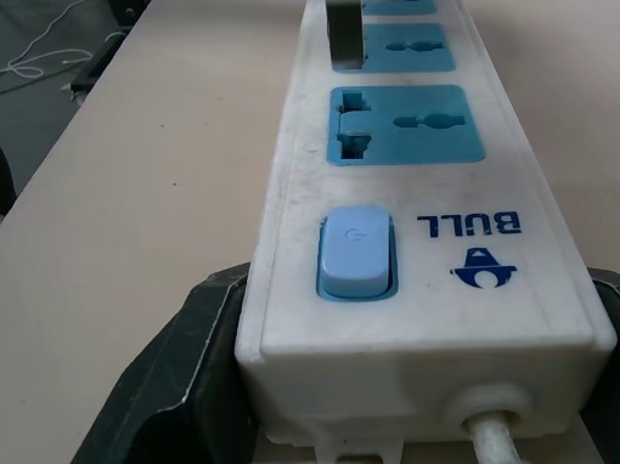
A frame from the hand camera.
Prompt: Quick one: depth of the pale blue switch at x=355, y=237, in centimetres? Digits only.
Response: 7.5

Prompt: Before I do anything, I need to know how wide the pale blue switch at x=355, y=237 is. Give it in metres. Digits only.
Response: 0.010

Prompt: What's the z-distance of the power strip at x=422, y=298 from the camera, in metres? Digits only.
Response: 0.071

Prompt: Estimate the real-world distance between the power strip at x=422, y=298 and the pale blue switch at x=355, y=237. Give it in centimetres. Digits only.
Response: 1.4

